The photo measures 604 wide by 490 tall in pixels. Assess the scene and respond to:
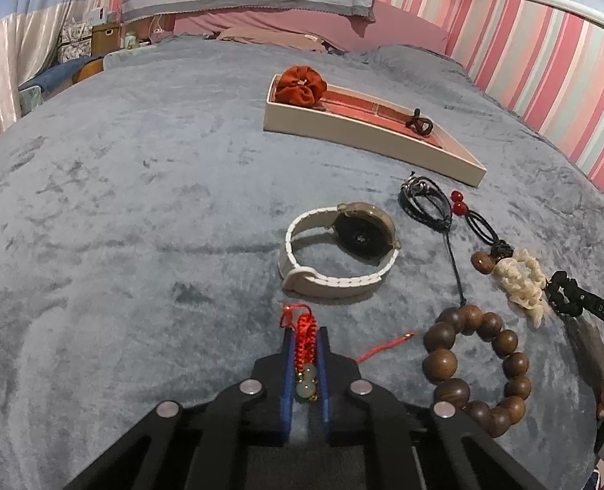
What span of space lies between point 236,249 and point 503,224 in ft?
1.12

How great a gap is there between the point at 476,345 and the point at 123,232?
0.25 metres

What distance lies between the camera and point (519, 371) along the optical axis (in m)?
0.12

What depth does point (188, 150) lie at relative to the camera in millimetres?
237

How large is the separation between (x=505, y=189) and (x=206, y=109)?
517 mm

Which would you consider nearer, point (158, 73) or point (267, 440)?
point (267, 440)

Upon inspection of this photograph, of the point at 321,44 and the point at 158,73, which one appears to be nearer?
the point at 158,73

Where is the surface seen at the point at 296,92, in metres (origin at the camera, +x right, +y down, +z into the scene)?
(-0.009, -0.243, 0.381)

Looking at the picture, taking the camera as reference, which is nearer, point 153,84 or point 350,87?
point 153,84

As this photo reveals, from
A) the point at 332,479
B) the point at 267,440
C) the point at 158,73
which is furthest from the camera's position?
the point at 158,73

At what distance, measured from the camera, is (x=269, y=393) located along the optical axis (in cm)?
7.2

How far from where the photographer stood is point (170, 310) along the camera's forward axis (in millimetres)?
127

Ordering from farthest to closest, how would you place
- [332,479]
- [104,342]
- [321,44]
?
[321,44]
[104,342]
[332,479]

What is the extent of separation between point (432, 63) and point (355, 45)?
55.1 cm

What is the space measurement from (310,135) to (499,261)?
247 mm

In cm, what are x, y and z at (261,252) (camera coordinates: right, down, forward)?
(-2.5, 0.5, 16.8)

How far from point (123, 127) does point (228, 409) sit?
34.1 cm

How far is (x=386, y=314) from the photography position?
0.15 meters

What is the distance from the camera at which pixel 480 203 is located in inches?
12.51

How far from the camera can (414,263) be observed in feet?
0.63

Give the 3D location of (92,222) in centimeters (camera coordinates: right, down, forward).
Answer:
(-15.1, -1.9, 15.2)

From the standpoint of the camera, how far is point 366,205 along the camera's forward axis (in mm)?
170

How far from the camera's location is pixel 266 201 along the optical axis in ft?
0.67
